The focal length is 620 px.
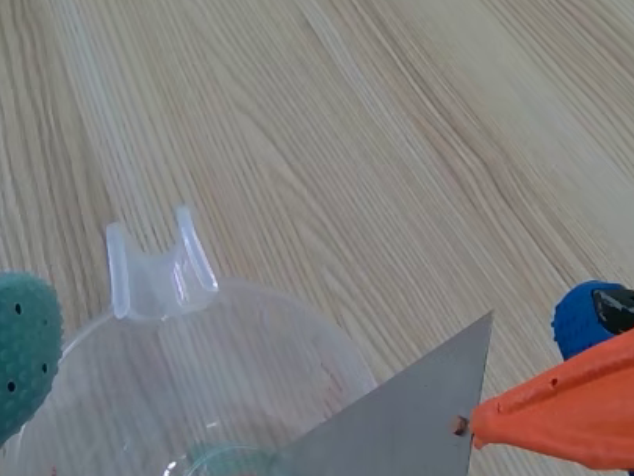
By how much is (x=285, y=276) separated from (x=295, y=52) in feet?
0.503

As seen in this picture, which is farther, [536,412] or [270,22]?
[270,22]

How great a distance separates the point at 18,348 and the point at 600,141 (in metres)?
0.318

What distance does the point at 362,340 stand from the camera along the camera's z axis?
26.8 centimetres

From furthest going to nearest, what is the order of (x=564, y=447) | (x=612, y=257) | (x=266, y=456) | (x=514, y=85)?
(x=514, y=85) > (x=612, y=257) > (x=266, y=456) > (x=564, y=447)

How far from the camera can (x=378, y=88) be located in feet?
1.169

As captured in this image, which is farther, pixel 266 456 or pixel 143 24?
pixel 143 24

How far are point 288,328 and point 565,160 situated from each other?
177mm

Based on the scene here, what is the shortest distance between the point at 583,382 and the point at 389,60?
321 mm

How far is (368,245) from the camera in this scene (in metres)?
0.296

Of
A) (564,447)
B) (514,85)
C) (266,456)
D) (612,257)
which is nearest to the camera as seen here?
(564,447)

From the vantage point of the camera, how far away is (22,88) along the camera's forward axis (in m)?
0.353

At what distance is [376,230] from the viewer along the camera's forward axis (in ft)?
0.984

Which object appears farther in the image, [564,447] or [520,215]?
[520,215]

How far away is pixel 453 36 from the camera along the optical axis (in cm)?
38.2

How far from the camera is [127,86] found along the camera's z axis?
0.355m

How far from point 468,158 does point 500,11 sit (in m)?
0.130

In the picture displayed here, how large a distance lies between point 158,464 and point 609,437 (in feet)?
0.682

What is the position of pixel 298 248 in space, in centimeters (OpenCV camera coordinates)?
(-0.8, 0.5, 29.5)

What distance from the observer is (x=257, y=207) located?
0.308 meters

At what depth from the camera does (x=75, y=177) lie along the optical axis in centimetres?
31.9

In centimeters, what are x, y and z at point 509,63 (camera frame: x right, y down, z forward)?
(11.6, -10.5, 36.9)

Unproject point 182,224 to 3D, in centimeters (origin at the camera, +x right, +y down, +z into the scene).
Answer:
(-6.3, -0.6, 29.7)
